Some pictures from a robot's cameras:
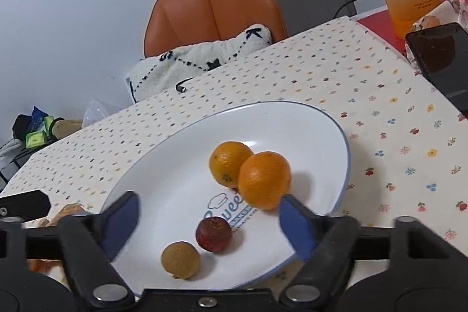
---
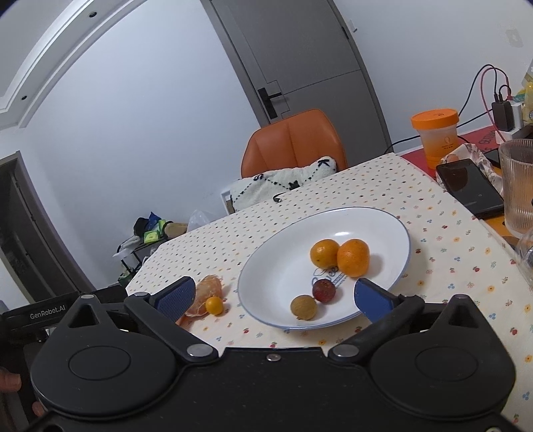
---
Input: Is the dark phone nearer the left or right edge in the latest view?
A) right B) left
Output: A
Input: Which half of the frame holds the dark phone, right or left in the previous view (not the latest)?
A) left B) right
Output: B
